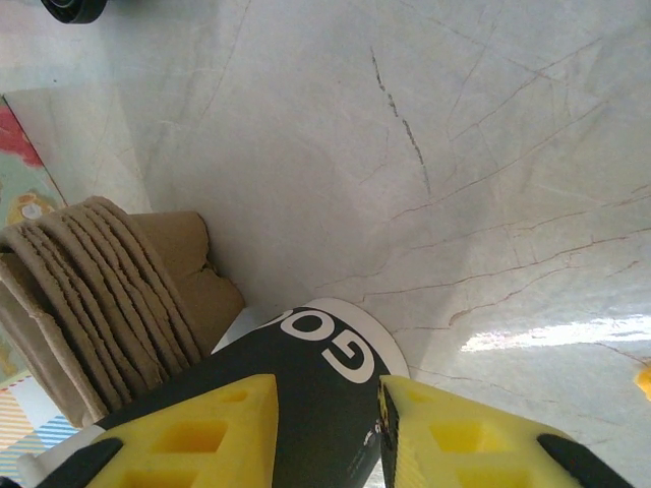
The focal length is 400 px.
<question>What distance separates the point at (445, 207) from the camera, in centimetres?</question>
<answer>Maybe 11.9 centimetres.</answer>
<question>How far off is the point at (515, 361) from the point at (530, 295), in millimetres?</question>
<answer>Roughly 25 millimetres in a straight line.</answer>
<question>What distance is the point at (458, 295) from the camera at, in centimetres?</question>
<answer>Somewhere near 12.9 centimetres.</answer>
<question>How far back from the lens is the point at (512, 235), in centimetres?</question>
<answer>Looks like 11.0 centimetres.</answer>
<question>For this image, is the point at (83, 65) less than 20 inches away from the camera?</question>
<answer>yes</answer>
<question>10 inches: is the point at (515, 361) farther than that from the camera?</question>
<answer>no</answer>
